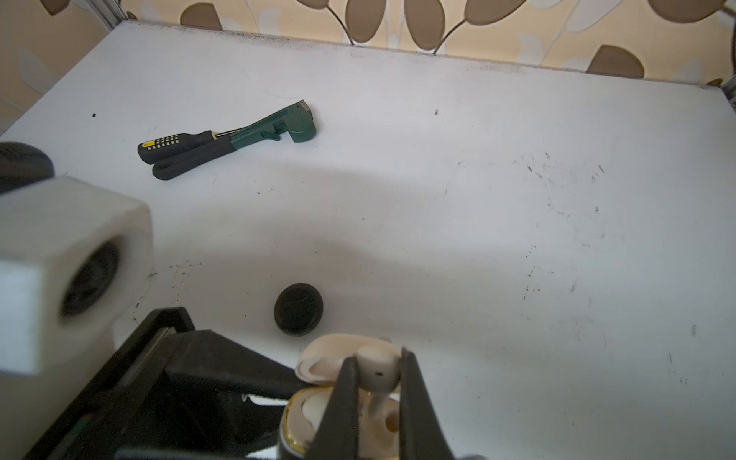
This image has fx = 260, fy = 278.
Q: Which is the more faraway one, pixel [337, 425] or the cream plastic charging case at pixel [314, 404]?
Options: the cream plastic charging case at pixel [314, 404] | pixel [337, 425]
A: the cream plastic charging case at pixel [314, 404]
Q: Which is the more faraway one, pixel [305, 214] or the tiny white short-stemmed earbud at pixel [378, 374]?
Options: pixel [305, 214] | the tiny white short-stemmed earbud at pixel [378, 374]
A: pixel [305, 214]
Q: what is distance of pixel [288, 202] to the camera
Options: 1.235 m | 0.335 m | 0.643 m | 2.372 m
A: 0.335 m
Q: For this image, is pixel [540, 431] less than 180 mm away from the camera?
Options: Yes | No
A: No
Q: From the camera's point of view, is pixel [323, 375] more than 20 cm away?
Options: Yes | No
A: No
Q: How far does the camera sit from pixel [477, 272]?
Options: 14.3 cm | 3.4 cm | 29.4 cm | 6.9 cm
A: 29.4 cm
